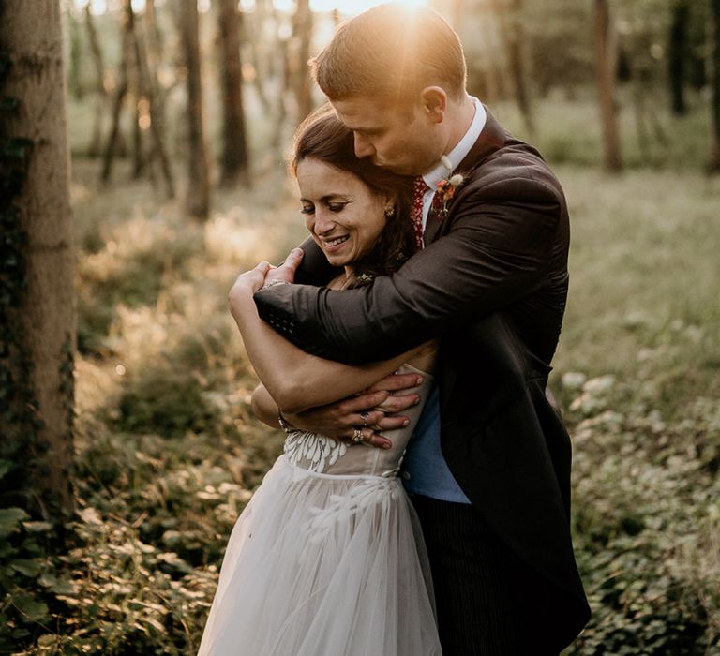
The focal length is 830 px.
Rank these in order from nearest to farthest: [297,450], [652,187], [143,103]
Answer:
1. [297,450]
2. [652,187]
3. [143,103]

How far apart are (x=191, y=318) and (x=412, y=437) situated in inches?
215

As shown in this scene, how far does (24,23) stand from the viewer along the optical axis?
3600 mm

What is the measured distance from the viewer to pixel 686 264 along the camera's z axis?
1041cm

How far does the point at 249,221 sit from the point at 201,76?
2.90 m

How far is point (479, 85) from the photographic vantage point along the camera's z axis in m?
36.0

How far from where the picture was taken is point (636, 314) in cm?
810

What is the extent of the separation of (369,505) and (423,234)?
820mm

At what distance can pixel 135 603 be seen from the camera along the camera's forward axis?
3451mm

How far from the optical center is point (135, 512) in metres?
4.47

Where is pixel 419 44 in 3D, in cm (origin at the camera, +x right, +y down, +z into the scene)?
(16, -76, 221)

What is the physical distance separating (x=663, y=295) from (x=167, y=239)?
6649 mm

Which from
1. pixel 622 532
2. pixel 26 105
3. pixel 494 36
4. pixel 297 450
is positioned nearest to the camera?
pixel 297 450

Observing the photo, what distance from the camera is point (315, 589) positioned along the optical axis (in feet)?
8.02

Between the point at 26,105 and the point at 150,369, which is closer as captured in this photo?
the point at 26,105

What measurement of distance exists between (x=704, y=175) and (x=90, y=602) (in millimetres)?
20010

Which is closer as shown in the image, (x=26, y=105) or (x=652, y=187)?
(x=26, y=105)

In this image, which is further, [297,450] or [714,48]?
[714,48]

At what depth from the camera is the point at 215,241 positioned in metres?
11.4

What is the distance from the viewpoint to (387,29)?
7.20 ft

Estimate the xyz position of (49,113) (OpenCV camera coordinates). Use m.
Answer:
(-1.40, -0.96, 3.71)

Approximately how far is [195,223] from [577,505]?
10625 millimetres

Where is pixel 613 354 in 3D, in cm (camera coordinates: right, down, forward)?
(219, 23, 712)
